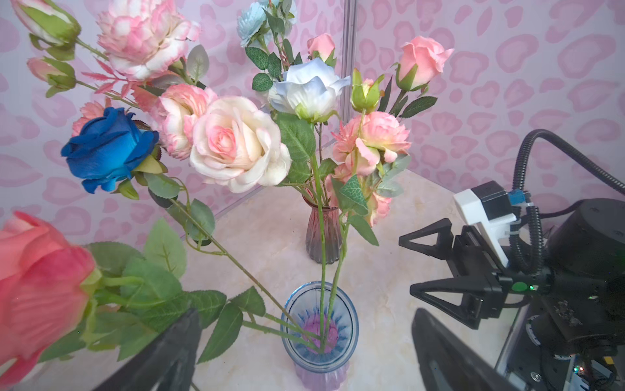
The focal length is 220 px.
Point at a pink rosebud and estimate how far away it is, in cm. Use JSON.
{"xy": [426, 54], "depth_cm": 26.6}
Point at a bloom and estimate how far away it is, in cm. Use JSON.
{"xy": [239, 155], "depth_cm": 17.5}
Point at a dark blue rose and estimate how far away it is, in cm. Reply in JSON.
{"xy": [111, 147], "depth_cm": 16.6}
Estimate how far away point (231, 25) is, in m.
0.52
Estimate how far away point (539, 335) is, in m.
0.40
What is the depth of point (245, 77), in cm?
59.8
